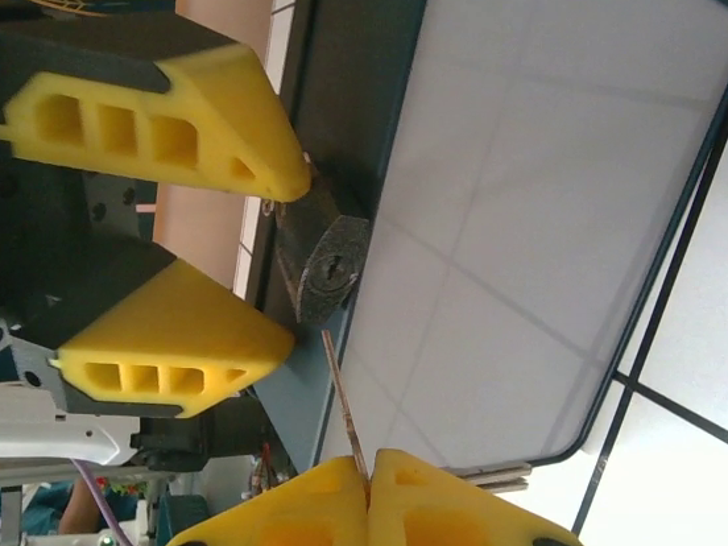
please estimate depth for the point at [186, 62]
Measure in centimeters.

It's roughly 10.4 centimeters from the lens.

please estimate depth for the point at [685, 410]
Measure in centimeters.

It's roughly 17.8 centimeters from the lens.

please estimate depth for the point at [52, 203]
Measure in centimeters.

It's roughly 15.1 centimeters from the lens.

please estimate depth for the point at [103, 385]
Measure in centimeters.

It's roughly 14.8 centimeters from the lens.

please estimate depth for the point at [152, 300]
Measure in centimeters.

It's roughly 16.3 centimeters from the lens.

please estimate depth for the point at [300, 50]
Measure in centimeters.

It's roughly 16.6 centimeters from the lens.

